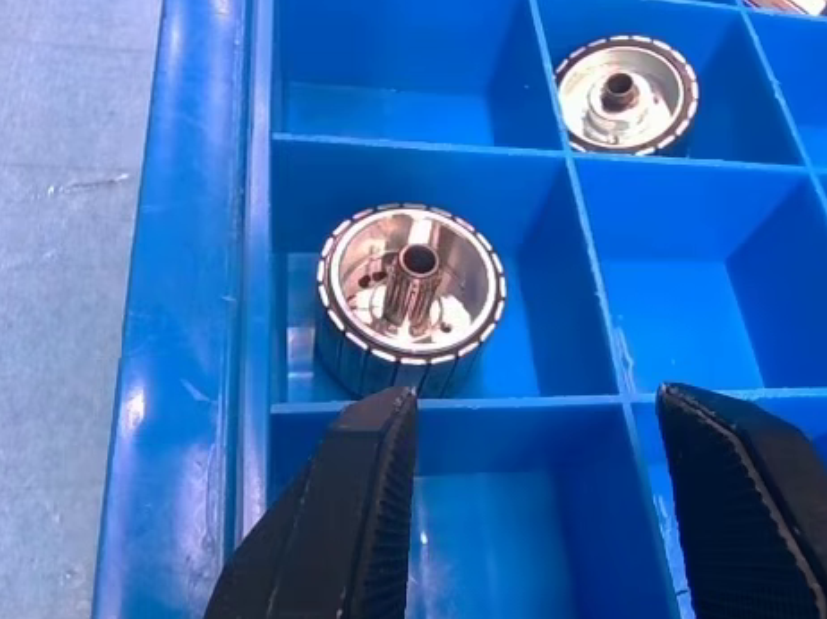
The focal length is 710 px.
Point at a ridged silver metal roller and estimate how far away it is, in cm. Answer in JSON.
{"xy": [412, 283], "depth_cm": 12.9}
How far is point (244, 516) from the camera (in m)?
0.089
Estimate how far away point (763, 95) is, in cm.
16.7
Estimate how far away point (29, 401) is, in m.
0.149
